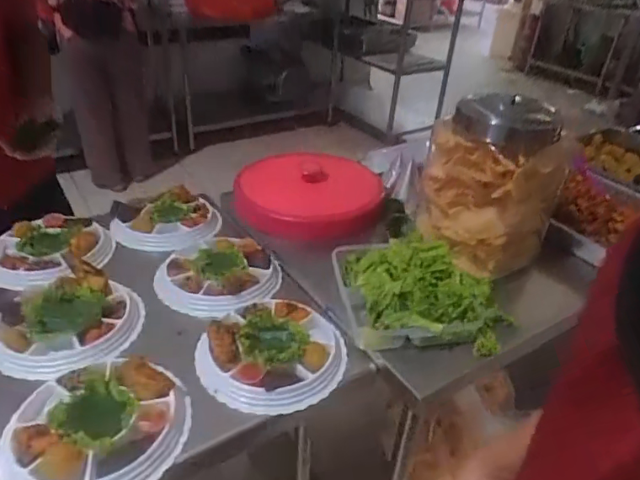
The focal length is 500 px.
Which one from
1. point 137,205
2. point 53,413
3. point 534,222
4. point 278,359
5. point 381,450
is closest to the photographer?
point 53,413

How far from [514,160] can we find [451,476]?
2.407 ft

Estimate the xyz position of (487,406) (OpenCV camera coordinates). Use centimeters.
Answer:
(41.5, 41.3, 125.2)

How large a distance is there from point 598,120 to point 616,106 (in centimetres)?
10.0

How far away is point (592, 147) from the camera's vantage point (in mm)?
1522

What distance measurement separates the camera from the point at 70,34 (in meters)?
2.14

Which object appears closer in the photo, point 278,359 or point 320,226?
point 278,359

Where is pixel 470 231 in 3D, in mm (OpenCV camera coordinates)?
(264, -16, 884)

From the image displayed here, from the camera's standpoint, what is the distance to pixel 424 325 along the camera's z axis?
0.79 m

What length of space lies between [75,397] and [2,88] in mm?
678

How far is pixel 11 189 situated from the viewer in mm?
1232

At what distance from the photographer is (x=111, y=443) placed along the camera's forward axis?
0.63m

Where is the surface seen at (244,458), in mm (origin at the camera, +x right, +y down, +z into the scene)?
(-145, 421, 971)

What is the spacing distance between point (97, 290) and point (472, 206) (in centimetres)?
68.0

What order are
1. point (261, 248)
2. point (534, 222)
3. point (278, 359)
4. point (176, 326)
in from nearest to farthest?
point (278, 359), point (176, 326), point (534, 222), point (261, 248)

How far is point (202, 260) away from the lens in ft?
3.25

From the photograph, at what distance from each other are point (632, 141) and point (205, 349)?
4.751 feet

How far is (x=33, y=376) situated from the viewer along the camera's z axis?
2.450ft

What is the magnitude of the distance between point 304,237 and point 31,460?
58.3 centimetres

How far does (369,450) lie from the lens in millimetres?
1305

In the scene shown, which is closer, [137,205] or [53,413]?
[53,413]

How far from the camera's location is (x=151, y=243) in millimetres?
1064

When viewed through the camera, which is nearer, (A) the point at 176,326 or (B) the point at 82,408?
(B) the point at 82,408
